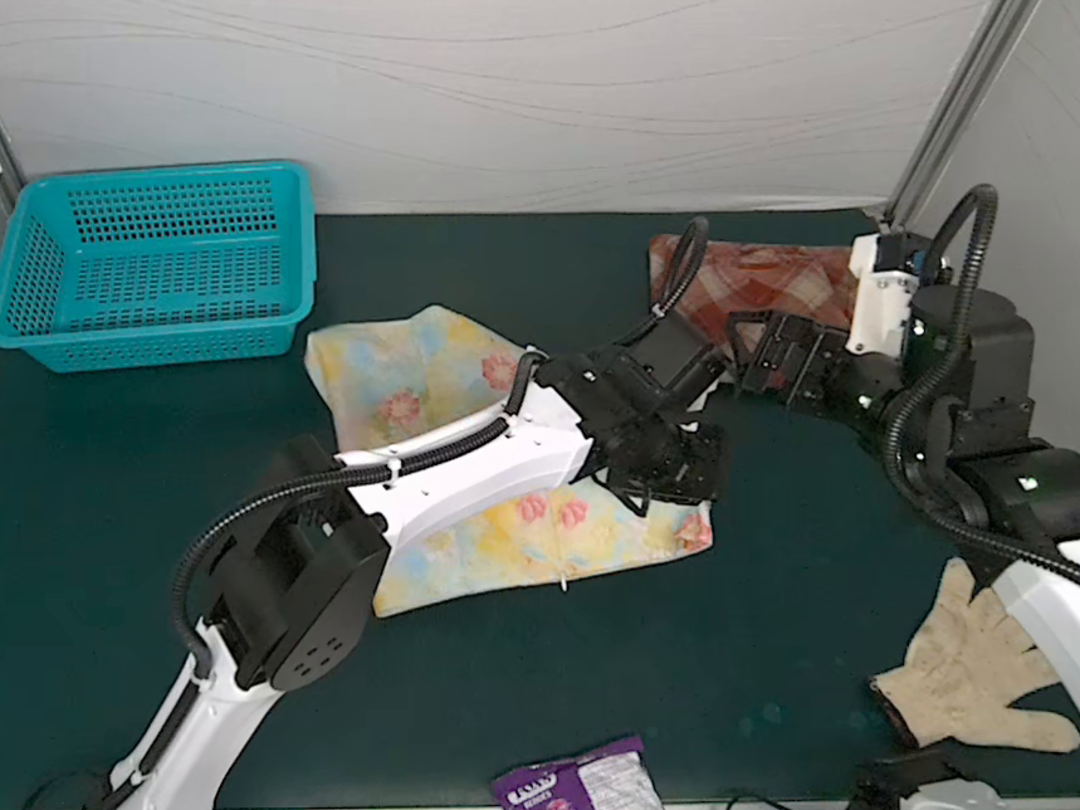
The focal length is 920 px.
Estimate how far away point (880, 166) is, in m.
1.225
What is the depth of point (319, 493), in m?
0.558
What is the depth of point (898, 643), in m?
0.877
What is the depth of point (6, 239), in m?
1.073
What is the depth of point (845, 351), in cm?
66.5
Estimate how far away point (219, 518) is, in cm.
49.2
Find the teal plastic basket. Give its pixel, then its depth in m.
(205, 267), 1.181 m
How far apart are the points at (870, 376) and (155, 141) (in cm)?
88.6
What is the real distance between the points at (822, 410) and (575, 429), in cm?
20.0
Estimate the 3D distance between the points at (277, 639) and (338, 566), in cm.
6.2
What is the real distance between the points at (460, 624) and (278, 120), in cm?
64.1
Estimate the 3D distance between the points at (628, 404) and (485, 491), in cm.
14.3
